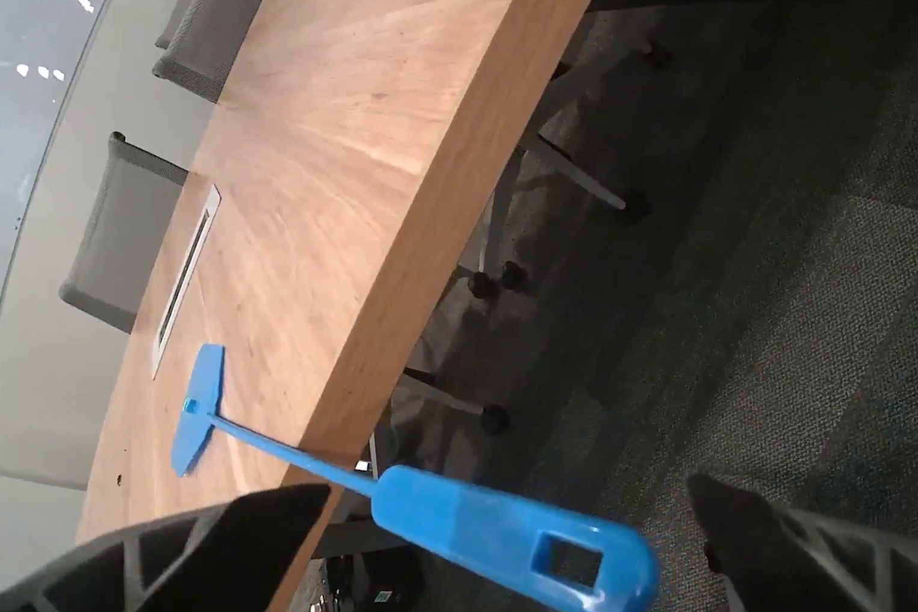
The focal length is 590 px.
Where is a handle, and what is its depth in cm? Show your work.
Pixel: (492, 533)
Edge pixels: (496, 582), (532, 500)
Size in pixels = sqrt((532 - 496)^2 + (582 - 500)^2) = 90 px
Actual size ≈ 2.2 cm
Distance from the camera = focal length * actual size / size in pixels = 590 * 2.2 / 90 = 14.4 cm
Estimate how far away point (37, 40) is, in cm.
216.0
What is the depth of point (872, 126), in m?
0.855
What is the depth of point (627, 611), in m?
0.113
